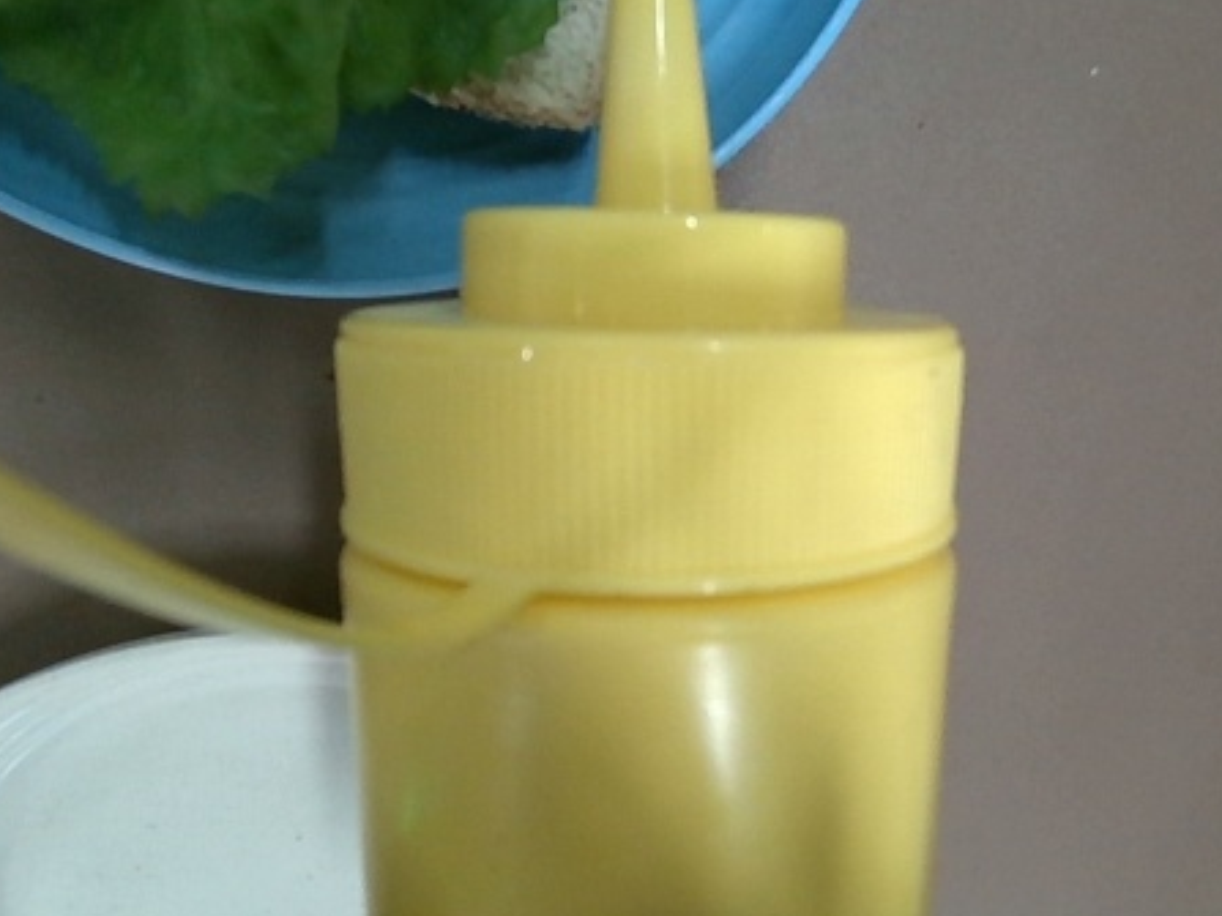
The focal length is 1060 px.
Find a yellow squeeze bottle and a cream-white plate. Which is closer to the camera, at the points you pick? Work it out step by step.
Yellow squeeze bottle: at (654, 799), depth ≈ 7.5 cm
Cream-white plate: at (148, 799), depth ≈ 23.7 cm
Compare the depths: 7.5 < 23.7
Answer: yellow squeeze bottle
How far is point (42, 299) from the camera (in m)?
0.194
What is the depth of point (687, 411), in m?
0.069
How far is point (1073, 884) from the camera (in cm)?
33.6
